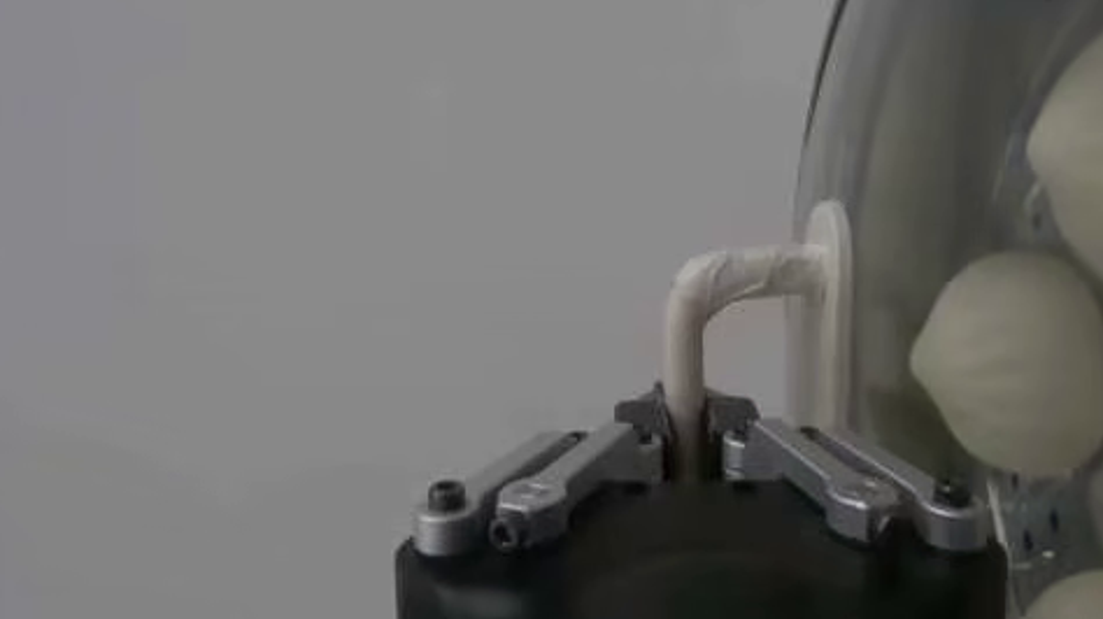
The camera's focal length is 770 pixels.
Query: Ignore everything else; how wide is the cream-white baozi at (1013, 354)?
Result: Roughly 60 millimetres
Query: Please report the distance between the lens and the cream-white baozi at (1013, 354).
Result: Roughly 248 millimetres
